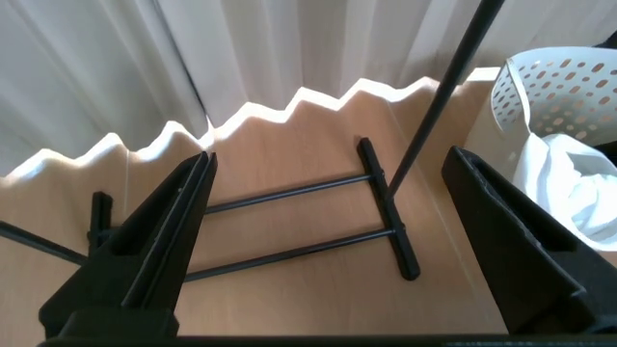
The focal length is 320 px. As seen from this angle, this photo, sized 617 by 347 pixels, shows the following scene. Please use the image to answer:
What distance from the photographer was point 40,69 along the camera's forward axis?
71.6 centimetres

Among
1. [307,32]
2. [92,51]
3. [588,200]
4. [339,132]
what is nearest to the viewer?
[588,200]

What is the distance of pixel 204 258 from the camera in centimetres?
81.0

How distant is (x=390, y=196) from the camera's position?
2.656 feet

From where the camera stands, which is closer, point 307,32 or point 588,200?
point 588,200

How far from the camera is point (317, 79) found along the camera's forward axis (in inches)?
37.96

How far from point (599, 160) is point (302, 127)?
71.2 centimetres

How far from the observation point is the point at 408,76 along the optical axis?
99.9cm

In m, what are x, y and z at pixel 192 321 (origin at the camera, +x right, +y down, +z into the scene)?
(-0.271, 0.351, 0.738)

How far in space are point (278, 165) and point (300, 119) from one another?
0.186 m

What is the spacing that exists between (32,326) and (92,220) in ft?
0.870

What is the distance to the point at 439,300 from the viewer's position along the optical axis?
0.754 m

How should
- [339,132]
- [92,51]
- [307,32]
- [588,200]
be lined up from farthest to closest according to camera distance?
[339,132] > [307,32] > [92,51] > [588,200]

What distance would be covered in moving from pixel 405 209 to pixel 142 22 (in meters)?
0.767

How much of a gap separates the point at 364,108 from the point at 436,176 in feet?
1.044

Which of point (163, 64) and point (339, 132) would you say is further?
point (339, 132)

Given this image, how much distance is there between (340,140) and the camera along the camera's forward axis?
987mm

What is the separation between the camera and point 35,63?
0.700m

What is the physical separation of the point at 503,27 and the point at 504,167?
533 millimetres

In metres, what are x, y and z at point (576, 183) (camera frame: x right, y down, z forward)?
(0.457, 0.020, 0.536)

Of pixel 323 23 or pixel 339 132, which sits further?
pixel 339 132

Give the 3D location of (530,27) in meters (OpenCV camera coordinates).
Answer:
(0.671, -0.436, 0.948)

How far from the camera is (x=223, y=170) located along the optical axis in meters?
0.934
